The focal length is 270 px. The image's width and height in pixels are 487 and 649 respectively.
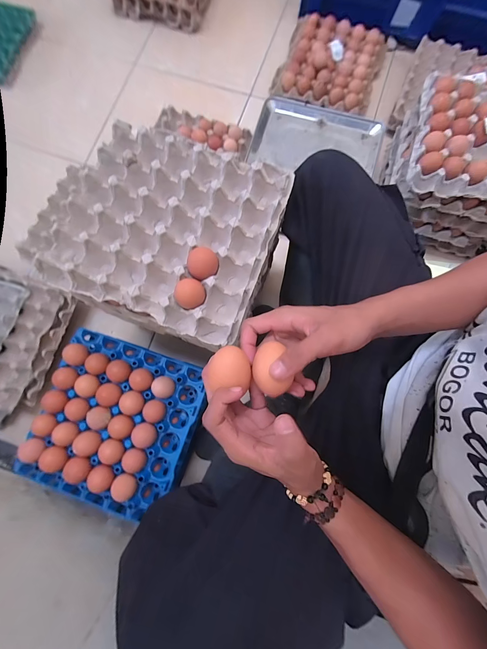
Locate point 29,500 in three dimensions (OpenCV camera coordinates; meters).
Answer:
(-0.409, 0.337, 0.520)

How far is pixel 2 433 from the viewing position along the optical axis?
2.264 ft

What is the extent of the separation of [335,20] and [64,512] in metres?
1.48

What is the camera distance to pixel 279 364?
0.24 m

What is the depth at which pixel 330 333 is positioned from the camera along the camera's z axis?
0.784 feet

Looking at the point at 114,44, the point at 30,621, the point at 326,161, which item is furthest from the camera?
the point at 114,44

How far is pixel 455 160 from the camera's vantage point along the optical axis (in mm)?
556

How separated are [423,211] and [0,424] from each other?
3.722ft

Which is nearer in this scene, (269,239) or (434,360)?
(434,360)

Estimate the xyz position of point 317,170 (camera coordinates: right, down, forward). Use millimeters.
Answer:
(121, -250, 441)

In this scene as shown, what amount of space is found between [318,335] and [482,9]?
3.867 ft

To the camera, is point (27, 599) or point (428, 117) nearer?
point (27, 599)

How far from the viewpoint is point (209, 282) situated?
37.6cm

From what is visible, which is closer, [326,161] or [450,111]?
[326,161]

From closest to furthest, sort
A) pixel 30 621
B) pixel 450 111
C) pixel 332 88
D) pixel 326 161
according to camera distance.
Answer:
pixel 30 621 < pixel 326 161 < pixel 450 111 < pixel 332 88

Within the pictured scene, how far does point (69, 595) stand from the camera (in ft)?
1.20

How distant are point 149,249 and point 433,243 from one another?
75.7 cm

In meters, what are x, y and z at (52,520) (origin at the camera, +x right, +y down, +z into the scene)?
(-0.345, 0.356, 0.492)

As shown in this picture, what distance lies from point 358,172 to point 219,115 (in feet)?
2.33

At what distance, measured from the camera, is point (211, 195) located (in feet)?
1.34

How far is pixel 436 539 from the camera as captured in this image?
313 millimetres

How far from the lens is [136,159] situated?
41.9cm

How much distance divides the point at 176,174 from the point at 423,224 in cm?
60.4
